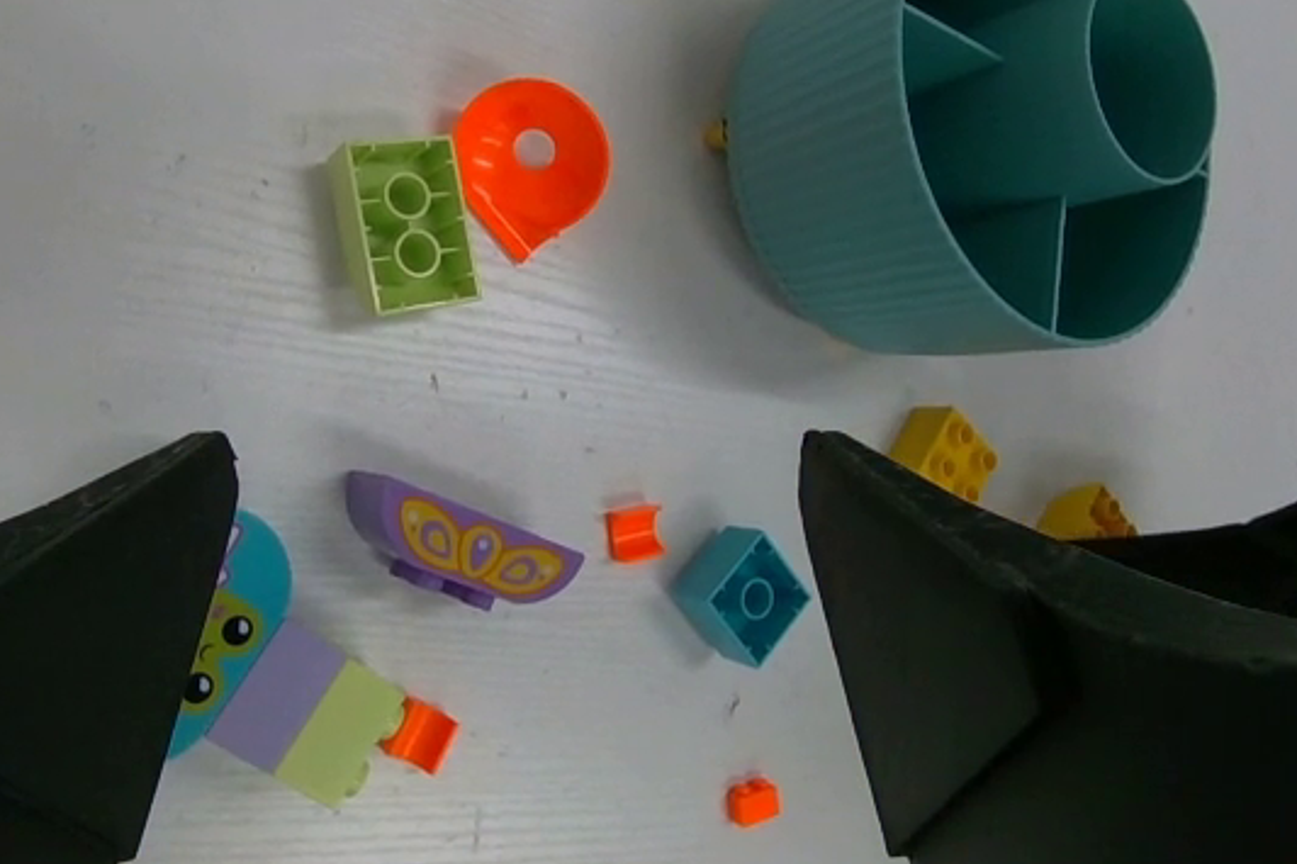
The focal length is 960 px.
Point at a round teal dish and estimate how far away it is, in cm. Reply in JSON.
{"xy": [833, 166], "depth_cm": 27.1}
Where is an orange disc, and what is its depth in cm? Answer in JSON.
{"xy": [534, 166], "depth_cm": 29.6}
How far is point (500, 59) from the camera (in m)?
0.30
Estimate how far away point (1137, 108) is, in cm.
29.3
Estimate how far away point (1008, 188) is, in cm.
28.6
